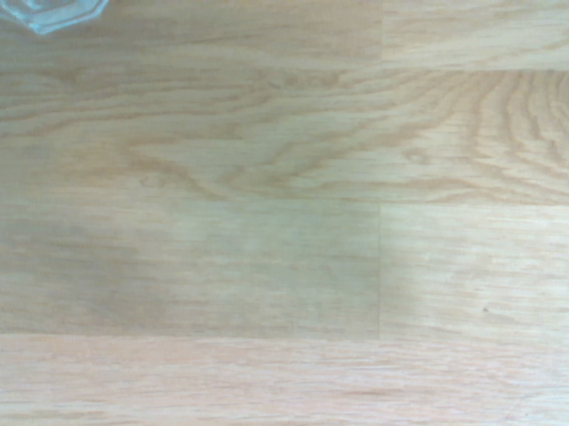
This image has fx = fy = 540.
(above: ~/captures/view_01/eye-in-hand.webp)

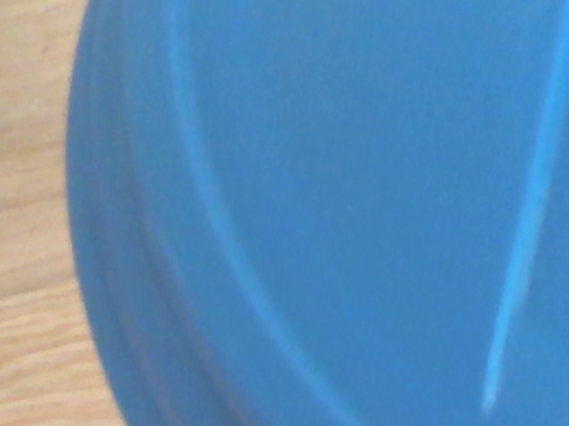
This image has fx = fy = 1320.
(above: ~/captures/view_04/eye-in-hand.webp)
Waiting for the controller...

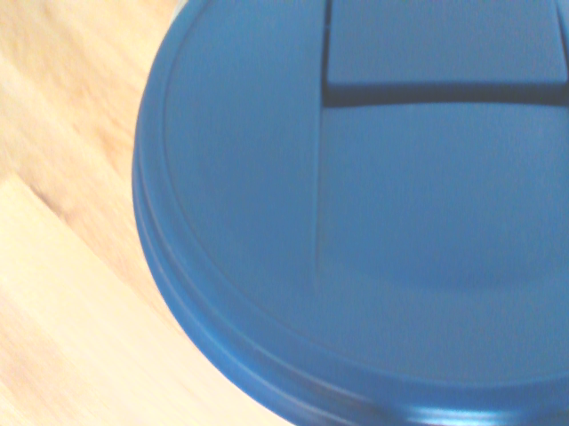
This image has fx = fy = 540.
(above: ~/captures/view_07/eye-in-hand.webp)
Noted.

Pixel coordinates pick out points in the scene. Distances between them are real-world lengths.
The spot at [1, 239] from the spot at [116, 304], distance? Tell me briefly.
roughly 0.091 m
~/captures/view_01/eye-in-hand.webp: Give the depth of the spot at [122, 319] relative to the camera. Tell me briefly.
Depth: 0.205 m.
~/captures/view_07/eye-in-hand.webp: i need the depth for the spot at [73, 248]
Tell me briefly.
Roughly 0.387 m.
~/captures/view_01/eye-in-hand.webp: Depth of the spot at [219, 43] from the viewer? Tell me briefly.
About 0.208 m from the camera.
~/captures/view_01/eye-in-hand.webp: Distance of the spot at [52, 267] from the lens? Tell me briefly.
0.206 m from the camera.
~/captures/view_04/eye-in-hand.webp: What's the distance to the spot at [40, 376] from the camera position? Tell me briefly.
Roughly 0.323 m.
